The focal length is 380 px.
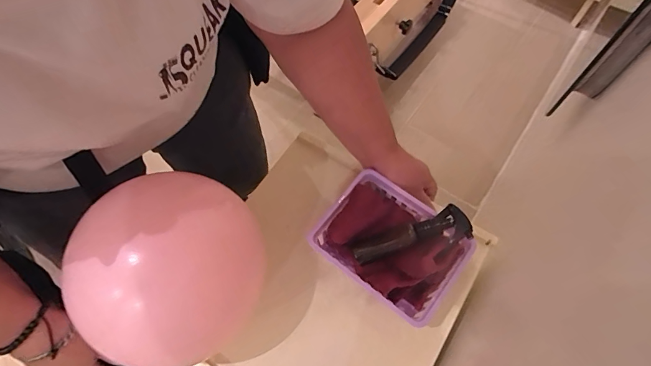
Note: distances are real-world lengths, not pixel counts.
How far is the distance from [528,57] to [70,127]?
1380mm

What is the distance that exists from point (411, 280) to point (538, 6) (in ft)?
4.692

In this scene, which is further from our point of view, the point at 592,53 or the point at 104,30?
the point at 592,53

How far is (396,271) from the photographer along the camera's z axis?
16.21 inches

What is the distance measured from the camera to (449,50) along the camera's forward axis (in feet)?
4.140

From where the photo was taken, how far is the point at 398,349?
42.9 cm

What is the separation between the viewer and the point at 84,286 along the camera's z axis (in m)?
0.320

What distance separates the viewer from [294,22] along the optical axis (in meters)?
0.321

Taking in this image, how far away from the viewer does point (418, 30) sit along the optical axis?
1.323 metres

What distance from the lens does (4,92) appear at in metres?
0.202

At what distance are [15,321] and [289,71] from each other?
0.335m

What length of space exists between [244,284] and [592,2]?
58.81 inches

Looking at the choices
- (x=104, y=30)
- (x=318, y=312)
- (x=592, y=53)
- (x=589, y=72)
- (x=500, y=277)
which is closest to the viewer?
(x=104, y=30)

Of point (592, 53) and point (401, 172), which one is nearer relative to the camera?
point (401, 172)

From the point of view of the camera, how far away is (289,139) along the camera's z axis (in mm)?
1170

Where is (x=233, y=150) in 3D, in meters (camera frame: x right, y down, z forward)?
(-0.131, -0.046, 0.537)

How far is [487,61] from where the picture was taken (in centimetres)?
126.6

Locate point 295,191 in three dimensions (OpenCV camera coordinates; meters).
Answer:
(-0.041, 0.011, 0.518)

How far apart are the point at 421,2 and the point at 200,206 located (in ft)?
3.710

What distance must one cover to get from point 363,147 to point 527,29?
122.5 cm

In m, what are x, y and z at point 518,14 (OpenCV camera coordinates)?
(0.699, -0.613, 1.375)

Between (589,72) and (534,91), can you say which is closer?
(589,72)

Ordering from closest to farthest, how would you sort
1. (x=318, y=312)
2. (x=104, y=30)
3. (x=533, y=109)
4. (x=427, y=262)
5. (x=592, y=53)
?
(x=104, y=30) < (x=427, y=262) < (x=318, y=312) < (x=533, y=109) < (x=592, y=53)
